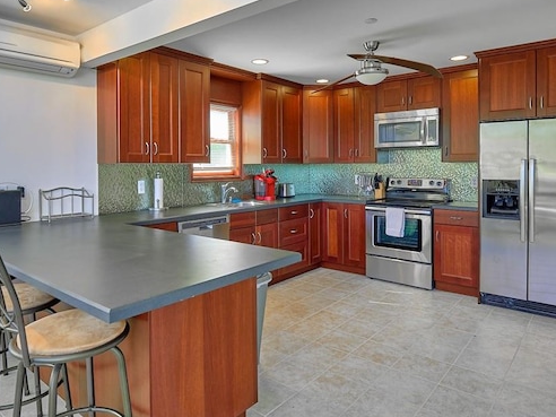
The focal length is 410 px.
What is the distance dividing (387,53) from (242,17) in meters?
2.10

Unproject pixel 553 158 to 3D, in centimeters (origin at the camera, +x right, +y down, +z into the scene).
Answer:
(234, -43, 358)

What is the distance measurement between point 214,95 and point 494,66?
285 centimetres

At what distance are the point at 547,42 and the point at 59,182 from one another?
4.29m

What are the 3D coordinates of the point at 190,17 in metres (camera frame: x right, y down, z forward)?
(-0.52, -1.13, 2.36)

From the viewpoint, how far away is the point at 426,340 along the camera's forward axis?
319cm

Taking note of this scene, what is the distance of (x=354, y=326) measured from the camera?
3.46 metres

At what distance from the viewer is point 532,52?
3672 millimetres

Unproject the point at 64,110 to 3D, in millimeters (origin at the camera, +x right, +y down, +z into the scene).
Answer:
(-1746, -805, 3235)

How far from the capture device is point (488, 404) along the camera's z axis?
2360 millimetres

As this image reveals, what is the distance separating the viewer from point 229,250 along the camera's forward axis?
207 centimetres

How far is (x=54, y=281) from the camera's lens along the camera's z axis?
151 cm

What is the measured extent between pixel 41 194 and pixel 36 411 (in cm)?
163

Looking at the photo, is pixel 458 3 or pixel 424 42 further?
pixel 424 42

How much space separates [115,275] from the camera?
5.24ft

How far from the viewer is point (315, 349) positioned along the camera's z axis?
300 centimetres

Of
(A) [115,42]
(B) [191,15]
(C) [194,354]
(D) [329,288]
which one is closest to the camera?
(C) [194,354]

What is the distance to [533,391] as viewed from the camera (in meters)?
2.49

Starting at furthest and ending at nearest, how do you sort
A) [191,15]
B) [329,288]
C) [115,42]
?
[329,288] > [115,42] > [191,15]

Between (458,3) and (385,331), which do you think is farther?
(385,331)

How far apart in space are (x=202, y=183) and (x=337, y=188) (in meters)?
2.15

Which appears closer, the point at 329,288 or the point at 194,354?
the point at 194,354

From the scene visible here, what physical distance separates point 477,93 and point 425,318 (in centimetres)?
238
